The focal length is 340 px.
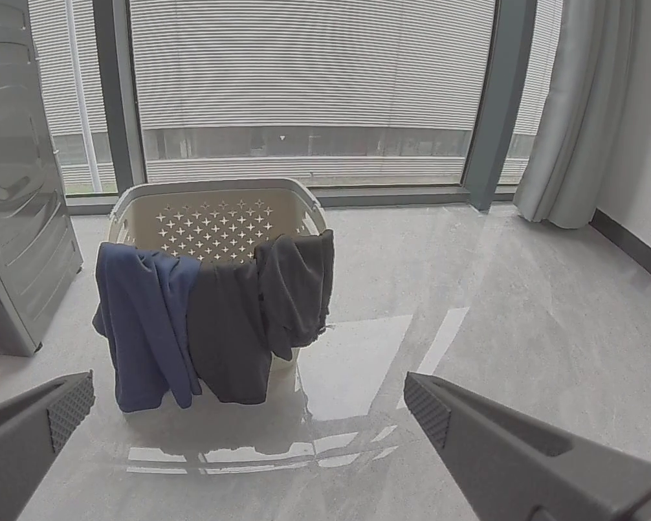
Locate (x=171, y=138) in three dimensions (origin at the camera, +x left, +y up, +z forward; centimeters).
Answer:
(57.0, 45.5, 111.3)

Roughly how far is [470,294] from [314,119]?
2.720ft

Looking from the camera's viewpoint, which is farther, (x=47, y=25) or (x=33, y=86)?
(x=47, y=25)

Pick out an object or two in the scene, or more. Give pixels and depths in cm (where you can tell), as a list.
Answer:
- dark grey garment (257,305): 52.8 cm
- blue garment (142,321): 47.1 cm
- curtain (576,11)
- beige laundry basket (216,210): 70.6 cm

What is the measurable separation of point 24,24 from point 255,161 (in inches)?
36.67

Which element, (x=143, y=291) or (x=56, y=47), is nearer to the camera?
(x=143, y=291)

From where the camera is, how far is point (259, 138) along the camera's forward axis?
3.990ft

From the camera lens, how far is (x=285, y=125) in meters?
1.22

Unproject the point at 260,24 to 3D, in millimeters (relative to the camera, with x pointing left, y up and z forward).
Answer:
(188, 804, 963)

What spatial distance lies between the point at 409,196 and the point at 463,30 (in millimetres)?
735

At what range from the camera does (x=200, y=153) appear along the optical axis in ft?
3.88

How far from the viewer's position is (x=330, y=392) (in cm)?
72.3

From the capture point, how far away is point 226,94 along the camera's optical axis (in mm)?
1075

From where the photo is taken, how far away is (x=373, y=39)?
1.10m

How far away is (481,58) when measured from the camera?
1.26 meters

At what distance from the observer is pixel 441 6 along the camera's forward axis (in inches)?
42.88

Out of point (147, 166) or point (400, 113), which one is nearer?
point (147, 166)

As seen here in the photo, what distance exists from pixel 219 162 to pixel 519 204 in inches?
53.02
